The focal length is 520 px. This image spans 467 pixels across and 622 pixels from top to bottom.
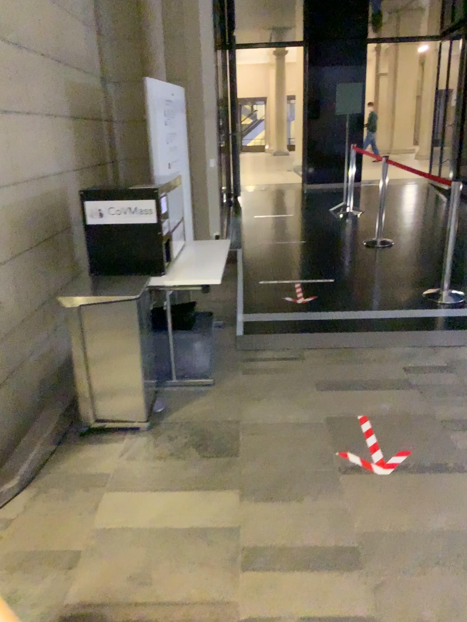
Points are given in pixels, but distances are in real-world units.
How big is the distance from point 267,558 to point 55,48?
3.48 meters

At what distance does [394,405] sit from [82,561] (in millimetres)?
1815

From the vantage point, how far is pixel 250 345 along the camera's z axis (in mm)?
3822

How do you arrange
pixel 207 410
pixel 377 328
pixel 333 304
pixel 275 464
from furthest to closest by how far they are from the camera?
pixel 333 304
pixel 377 328
pixel 207 410
pixel 275 464

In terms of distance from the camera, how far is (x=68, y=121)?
3.87 metres

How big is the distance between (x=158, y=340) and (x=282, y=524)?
1.58 meters

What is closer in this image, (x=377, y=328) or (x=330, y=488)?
(x=330, y=488)

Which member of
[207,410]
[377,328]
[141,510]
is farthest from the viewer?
[377,328]

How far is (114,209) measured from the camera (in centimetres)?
300

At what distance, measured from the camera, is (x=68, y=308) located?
260cm

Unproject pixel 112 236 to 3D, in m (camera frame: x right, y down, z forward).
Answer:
(-0.71, -0.40, 3.06)

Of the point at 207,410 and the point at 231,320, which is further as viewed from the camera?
the point at 231,320

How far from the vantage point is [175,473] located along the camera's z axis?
2.41m

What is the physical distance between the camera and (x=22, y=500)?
2.25 metres

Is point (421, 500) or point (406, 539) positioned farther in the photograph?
point (421, 500)

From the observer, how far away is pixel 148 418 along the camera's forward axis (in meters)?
2.86

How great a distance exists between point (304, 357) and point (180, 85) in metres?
3.01

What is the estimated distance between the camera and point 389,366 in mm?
3400

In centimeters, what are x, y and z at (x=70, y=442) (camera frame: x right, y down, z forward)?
(-84, 72, 269)

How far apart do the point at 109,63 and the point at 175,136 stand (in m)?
0.92

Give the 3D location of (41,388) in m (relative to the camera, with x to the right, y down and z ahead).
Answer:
(-1.19, 0.53, 3.24)

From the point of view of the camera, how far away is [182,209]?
4.77 m

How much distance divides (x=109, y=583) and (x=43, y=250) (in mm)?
2180
